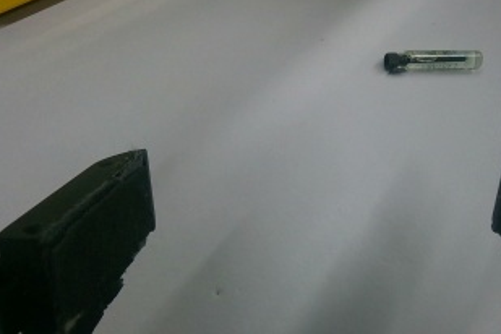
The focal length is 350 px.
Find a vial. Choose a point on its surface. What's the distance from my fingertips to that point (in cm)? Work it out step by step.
Where the fingertips would meet: pixel (322, 162), depth ≈ 11.4 cm
Vial: pixel (414, 60), depth ≈ 17.8 cm
Ahead = object depth - fingertip depth = 17.8 - 11.4 = 6.4 cm
Right of the fingertips ≈ 5.2 cm
Down from the fingertips ≈ -4.7 cm
Total distance = √(ahead² + right² + down²) = √(6.4² + 5.2² + (-4.7)²) = 9.5 cm
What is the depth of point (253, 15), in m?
0.199
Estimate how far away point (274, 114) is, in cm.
16.1
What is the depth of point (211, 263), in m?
0.122
